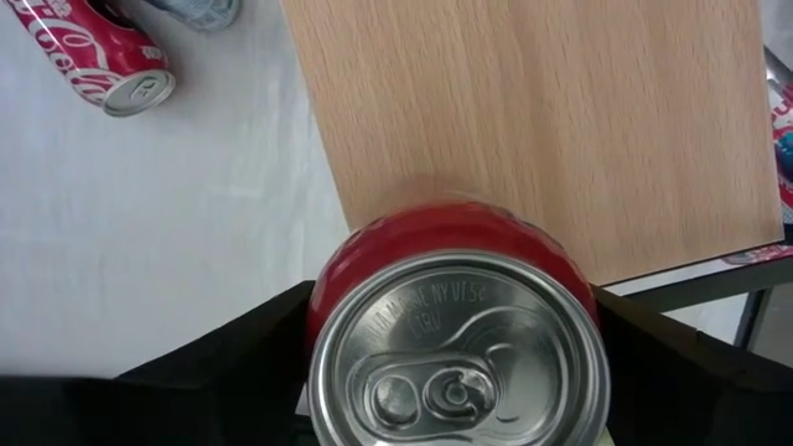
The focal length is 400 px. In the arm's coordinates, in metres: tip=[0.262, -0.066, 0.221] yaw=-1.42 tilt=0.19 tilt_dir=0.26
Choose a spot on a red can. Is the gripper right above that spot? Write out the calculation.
Red can: at (457, 328)
Where the gripper would land: (437, 296)
Offset right in the picture ≈ 0.002 m
Offset up in the picture ≈ 0.006 m (measured in the arm's xy plane; from this camera angle, the point appears below the landing spot)
Picture right, in the arm's axes = (cos(yaw), sin(yaw)) = (cos(-1.42), sin(-1.42)) = (0.150, -0.989)
Picture up, in the arm's axes = (-sin(yaw), cos(yaw)) = (0.989, 0.150)
Move = offset right · picture right + offset up · picture up = 0.002 · (0.150, -0.989) + 0.006 · (0.989, 0.150) = (0.006, -0.001) m
Target = tip + move = (0.262, -0.066) + (0.006, -0.001) = (0.268, -0.067) m
Length of the move = √(0.006² + (-0.001)²) = 0.006 m
Lined up (within 0.02 m)? 0.006 < 0.02, so yes
